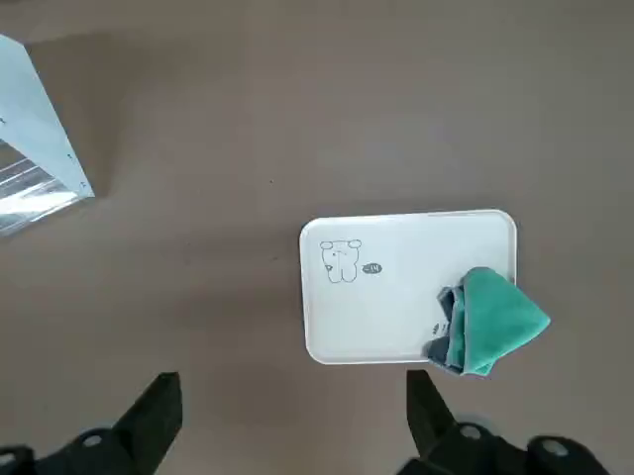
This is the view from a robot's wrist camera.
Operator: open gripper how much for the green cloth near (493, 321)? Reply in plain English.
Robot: That'd be about 113 millimeters.
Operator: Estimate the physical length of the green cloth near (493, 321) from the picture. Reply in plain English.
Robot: 163 millimeters or so.
